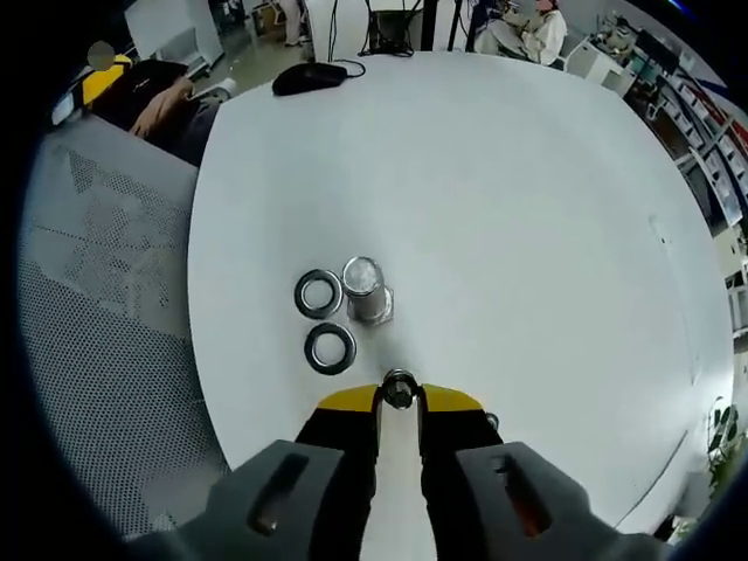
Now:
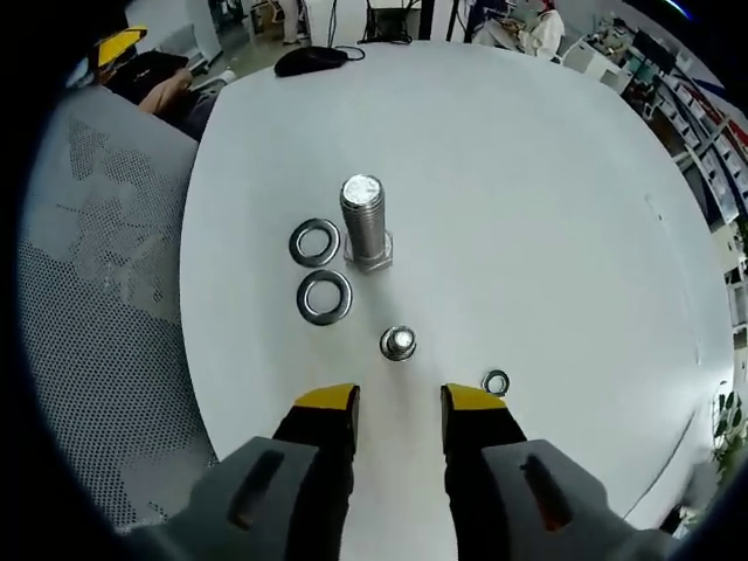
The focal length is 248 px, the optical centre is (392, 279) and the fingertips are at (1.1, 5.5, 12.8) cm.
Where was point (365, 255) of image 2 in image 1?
[367, 314]
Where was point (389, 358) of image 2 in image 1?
[391, 404]
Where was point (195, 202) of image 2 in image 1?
[199, 236]
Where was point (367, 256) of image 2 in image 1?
[369, 315]
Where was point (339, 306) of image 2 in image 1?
[344, 359]
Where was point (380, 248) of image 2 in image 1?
[381, 308]
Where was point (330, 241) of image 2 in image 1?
[333, 294]
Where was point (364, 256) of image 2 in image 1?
[366, 315]
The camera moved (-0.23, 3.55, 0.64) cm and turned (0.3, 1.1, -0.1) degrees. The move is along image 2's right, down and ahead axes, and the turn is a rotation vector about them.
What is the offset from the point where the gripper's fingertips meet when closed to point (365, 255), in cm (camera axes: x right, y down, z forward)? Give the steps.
Same point in image 1: (367, 314)
Lens distortion: small
Corrected for the turn = (367, 314) rotated by (-0.3, -1.1, 0.1) degrees = (362, 315)
Shift in y = 315 - 255 = 60 px
Pixels from centre = 315 - 279 = 36 px
Depth = (focal length * move down - pixels from centre * move ahead) / shift = (248 * 3.55 - 36 * 0.64) / 60 = (880.4 - 23.04) / 60 = 857.36 / 60 = 14.3 cm
Right of the camera = (x - centre x) * depth / focal length = (365 - 392) * 14.3 / 248 = -1.6 cm
Down from the camera = (y - centre y) * depth / focal length = (255 - 279) * 14.3 / 248 = -1.4 cm
From the fingertips = (right, down, depth) - fingertips = (-1.6, -1.4, 14.3) - (1.1, 5.5, 12.8) = (-2.7, -6.9, 1.5) cm
Between the fingers? no
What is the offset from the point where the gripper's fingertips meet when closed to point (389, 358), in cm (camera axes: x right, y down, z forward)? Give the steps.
Same point in image 1: (391, 404)
Lens distortion: too large to triangulate
Depth ~ 13.8 cm
Right of the camera ~ -0.2 cm
Down from the camera ~ 4.6 cm
From the fingertips = (right, down, depth) - fingertips = (-0.2, 4.6, 13.8) - (1.1, 5.5, 12.8) = (-1.3, -0.9, 1.0) cm
Between the fingers? maybe
